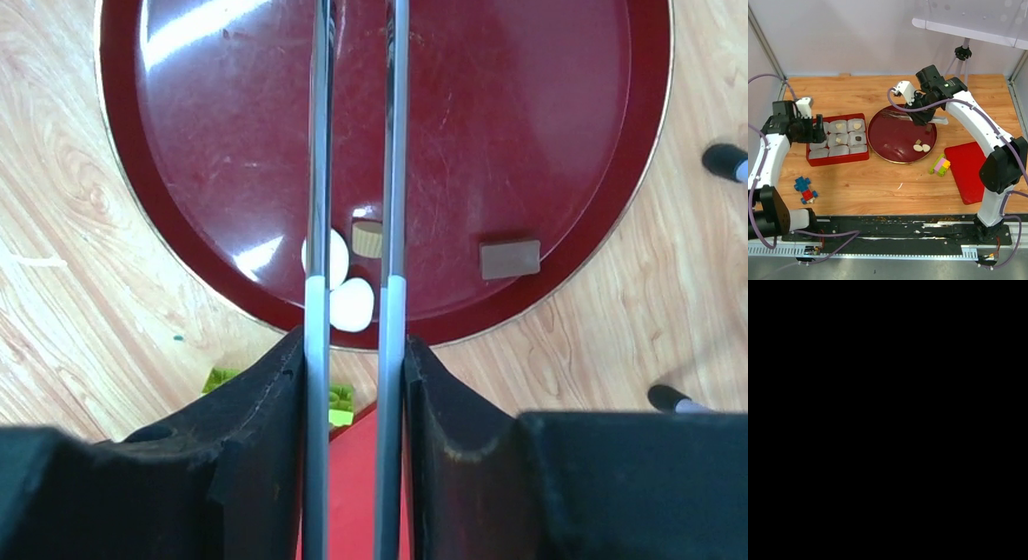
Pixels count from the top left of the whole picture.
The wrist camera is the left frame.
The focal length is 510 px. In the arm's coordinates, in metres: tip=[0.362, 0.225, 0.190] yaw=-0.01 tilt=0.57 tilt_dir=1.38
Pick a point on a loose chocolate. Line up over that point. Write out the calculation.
Loose chocolate: at (351, 302)
Spot straight below the gripper: (339, 223)
Offset right in the image ≈ 0.006 m
Offset up in the image ≈ -0.046 m
Image right, in the arm's axes = (cos(yaw), sin(yaw)) = (cos(-0.01), sin(-0.01)) = (1.000, -0.010)
Image up, in the arm's axes = (-sin(yaw), cos(yaw)) = (0.010, 1.000)
Move = offset right · image right + offset up · image up = 0.006 · (1.000, -0.010) + (-0.046) · (0.010, 1.000) = (0.006, -0.046) m
Goal = tip + move = (0.362, 0.225) + (0.006, -0.046) = (0.368, 0.179) m
Distance to move = √(0.006² + (-0.046)²) = 0.046 m
Lined up before the move (within 0.02 m)? 0.046 ≥ 0.02, so no
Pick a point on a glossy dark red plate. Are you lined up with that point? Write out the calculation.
Glossy dark red plate: at (541, 117)
Spot straight below the gripper: (339, 223)
Offset right in the image ≈ 0.122 m
Offset up in the image ≈ 0.060 m
Image right, in the arm's axes = (cos(yaw), sin(yaw)) = (cos(-0.01), sin(-0.01)) = (1.000, -0.010)
Image up, in the arm's axes = (-sin(yaw), cos(yaw)) = (0.010, 1.000)
Move = offset right · image right + offset up · image up = 0.122 · (1.000, -0.010) + 0.060 · (0.010, 1.000) = (0.123, 0.059) m
Goal = tip + move = (0.362, 0.225) + (0.123, 0.059) = (0.485, 0.284) m
Distance to move = √(0.123² + 0.059²) = 0.136 m
Lined up (within 0.02 m)? 0.136 ≥ 0.02, so no
